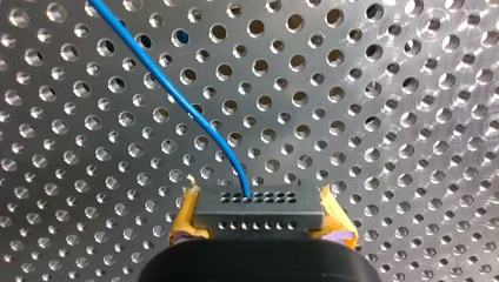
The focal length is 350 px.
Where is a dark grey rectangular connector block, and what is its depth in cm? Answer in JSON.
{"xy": [281, 213], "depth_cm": 11.2}
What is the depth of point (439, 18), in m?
0.18
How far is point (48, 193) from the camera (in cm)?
22.7
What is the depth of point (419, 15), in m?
0.18
